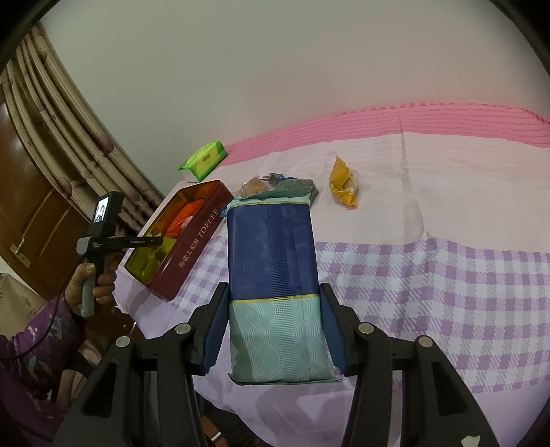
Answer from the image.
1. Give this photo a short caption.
Gripper handling a folded item
2. Now determine: the point seen at (193, 248) or the yellow packet seen at (344, 186), which is farther from the camera?
the point seen at (193, 248)
3. Is pixel (195, 356) nearer than 20 cm to the camera or not? Answer yes or no.
yes
4. Which one is more in the foreground, pixel (184, 352) or pixel (324, 67)?
pixel (184, 352)
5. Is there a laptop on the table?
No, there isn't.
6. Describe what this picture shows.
A black gripper is at a folded navy and pale green item over a surface with a checked cloth, with a brown box and some packets nearby and a person's hand holding a black device on the left.
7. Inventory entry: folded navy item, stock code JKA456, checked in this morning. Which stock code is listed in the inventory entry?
The stock code listed is JKA456.
